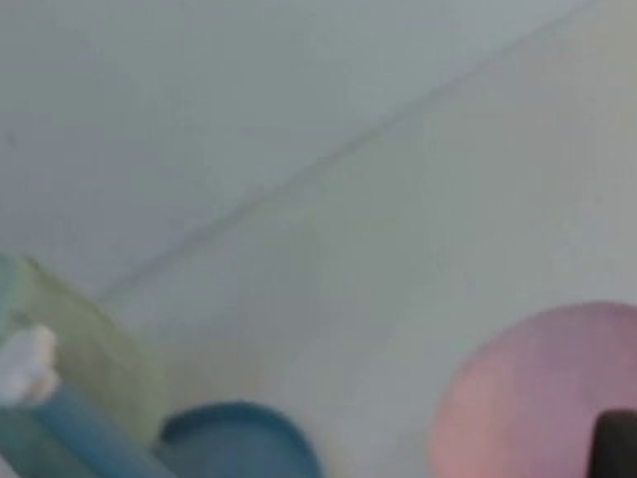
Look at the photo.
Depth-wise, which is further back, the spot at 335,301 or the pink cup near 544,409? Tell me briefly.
Looks like the spot at 335,301.

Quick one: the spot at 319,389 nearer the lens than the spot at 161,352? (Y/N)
Y

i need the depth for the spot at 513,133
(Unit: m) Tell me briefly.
I'd estimate 0.498 m.

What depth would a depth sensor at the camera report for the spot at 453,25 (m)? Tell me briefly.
Close to 0.542 m.

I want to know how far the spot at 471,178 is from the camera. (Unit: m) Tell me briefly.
About 0.490 m.

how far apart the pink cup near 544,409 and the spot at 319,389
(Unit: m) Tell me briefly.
About 0.172 m, straight-line.

